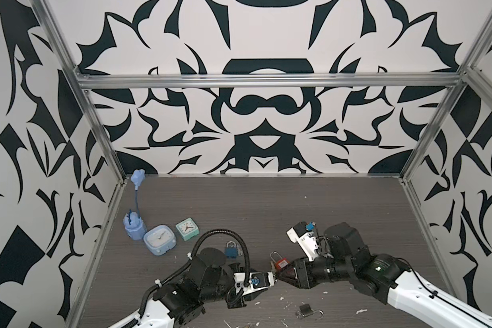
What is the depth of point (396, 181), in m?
1.253
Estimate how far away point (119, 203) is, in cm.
119.3
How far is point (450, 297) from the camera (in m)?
0.496
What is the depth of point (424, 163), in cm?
118.3
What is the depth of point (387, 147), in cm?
119.8
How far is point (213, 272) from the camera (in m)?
0.612
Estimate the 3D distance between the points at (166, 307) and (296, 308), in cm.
46.0
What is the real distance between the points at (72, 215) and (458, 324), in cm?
102.8
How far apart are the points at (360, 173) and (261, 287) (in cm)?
84.7
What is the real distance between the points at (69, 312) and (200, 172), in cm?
67.8
